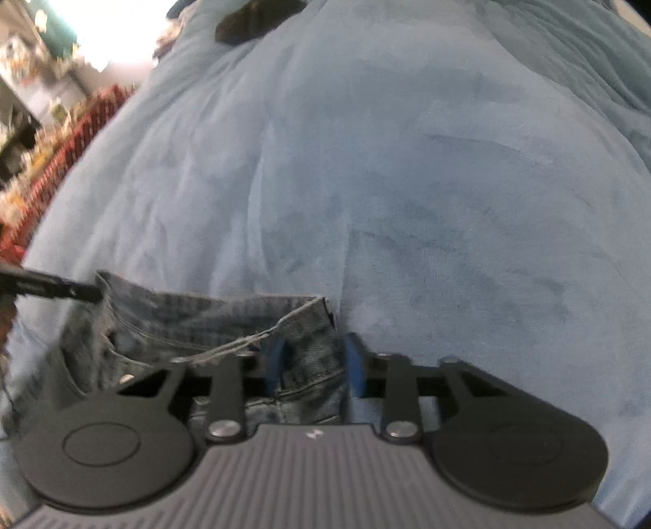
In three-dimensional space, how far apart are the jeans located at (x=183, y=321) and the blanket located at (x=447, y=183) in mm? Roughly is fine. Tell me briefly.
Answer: Around 181 millimeters, point to point.
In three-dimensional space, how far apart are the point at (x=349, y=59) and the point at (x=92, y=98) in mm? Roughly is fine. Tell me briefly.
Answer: Around 1555 millimeters, point to point.
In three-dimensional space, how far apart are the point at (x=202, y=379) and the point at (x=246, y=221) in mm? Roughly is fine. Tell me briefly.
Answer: Around 157 millimeters, point to point.
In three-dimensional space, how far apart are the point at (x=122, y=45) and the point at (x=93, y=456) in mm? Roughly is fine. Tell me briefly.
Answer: Around 2365 millimeters, point to point.
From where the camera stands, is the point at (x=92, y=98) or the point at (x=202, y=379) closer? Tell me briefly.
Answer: The point at (x=202, y=379), it seems.
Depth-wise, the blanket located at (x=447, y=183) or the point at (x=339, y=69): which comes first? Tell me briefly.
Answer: The blanket located at (x=447, y=183) is nearer.
